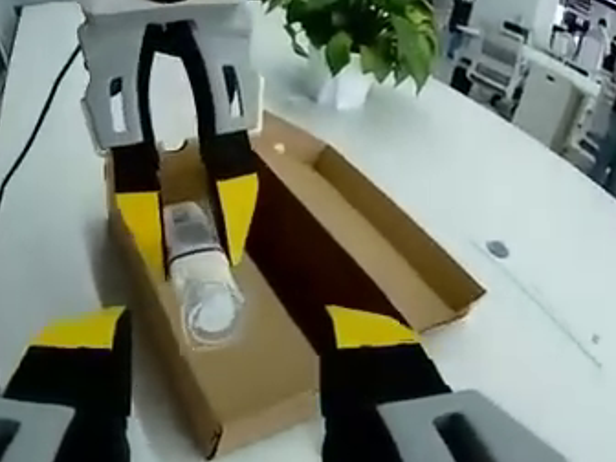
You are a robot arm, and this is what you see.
1. Depth check: which is nearer the camera, the box @ [369, 241] or the bottle @ [206, 288]? Answer in JSON.
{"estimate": "bottle"}
2. If I'm looking through this camera, how far away is the point at [354, 110]? In cm, please. Answer in JSON.
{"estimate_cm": 77.7}
3. How far is the point at [354, 112] from where the picture was taken? In cm, please. Answer in JSON.
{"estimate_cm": 77.1}
4. what is distance of the point at [327, 79] to the camera
In cm, please. Answer in JSON.
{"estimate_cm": 72.5}
5. Which of the potted plant @ [360, 21] and the point at [545, 114] is at the front, depth-wise? Answer in JSON.
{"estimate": "potted plant @ [360, 21]"}
6. What is the depth value of the point at [433, 171]? In cm, please. Answer in JSON.
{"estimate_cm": 64.9}
